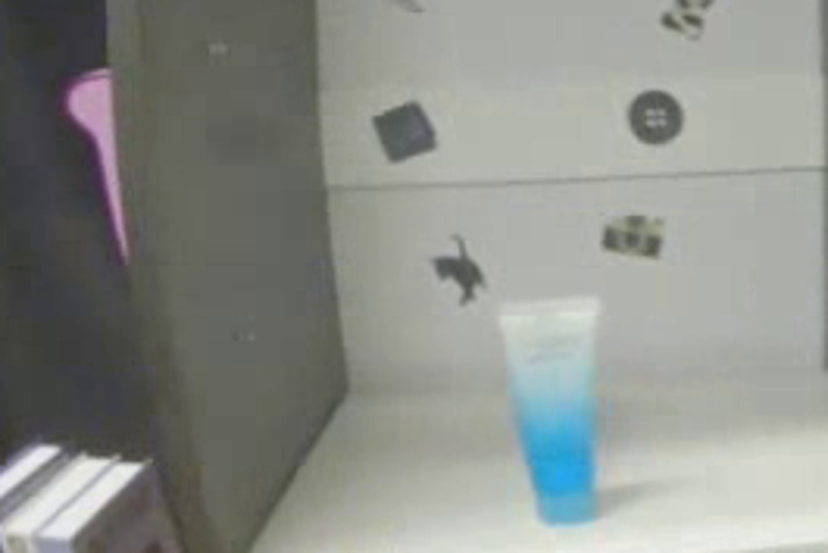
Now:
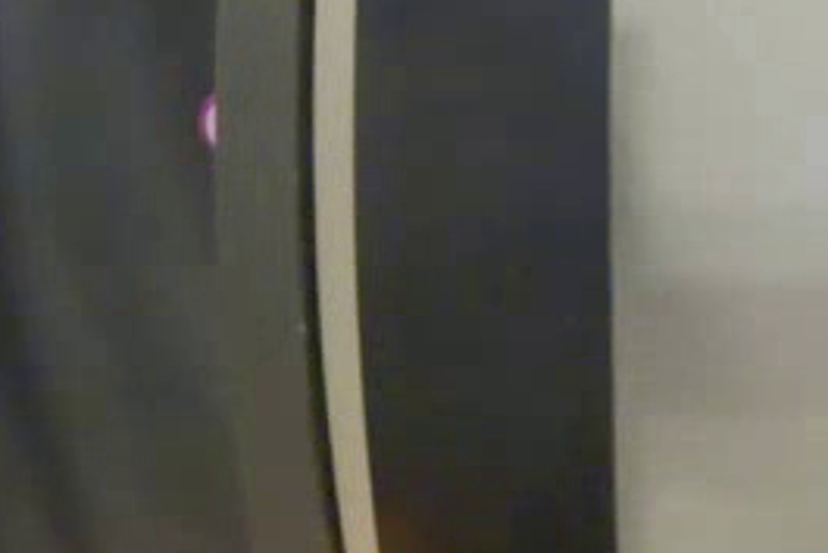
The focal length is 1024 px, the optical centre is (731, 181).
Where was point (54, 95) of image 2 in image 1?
out of view
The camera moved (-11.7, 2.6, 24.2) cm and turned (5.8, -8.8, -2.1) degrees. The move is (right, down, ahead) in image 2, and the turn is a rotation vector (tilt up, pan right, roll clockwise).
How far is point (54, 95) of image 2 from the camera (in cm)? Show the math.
In image 1: out of view, so can't triangulate
Depth ≈ 58.2 cm
